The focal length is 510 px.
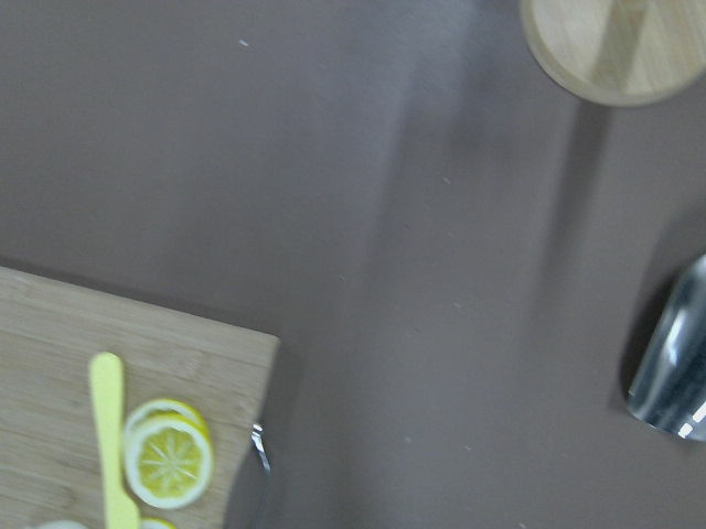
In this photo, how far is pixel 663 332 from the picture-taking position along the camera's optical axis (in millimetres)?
340

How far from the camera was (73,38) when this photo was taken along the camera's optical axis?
0.379 m

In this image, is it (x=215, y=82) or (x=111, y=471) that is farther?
(x=215, y=82)

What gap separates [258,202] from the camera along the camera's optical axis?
373mm

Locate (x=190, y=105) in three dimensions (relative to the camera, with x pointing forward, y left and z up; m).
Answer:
(0.376, 0.121, 0.116)

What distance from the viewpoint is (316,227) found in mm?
372

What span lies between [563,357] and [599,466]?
82 mm

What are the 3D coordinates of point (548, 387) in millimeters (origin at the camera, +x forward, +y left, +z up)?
(366, -140, -90)

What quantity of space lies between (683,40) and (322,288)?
31.1cm

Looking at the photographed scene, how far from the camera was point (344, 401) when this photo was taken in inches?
14.54

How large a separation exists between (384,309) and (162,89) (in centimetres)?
23.0

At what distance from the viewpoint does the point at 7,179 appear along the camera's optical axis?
37.7cm

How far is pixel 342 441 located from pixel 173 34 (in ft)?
1.062

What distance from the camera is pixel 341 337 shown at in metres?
0.370

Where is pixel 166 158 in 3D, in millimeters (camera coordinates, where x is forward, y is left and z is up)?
(375, 139, 77)

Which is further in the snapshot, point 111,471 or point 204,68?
point 204,68

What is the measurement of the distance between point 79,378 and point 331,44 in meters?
0.299

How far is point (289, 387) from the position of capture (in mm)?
370

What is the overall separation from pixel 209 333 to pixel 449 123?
0.228 m

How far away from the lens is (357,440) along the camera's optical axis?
14.51 inches
